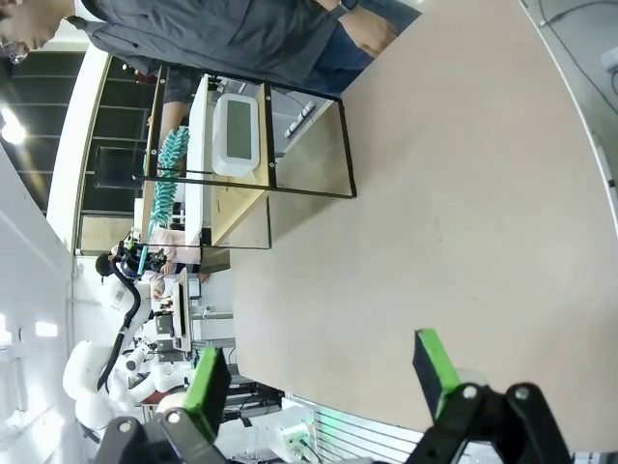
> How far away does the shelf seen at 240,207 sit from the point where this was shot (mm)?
644 mm
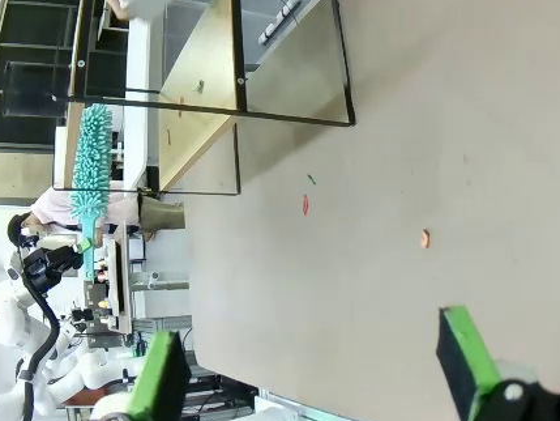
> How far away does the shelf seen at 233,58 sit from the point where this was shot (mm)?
518 mm
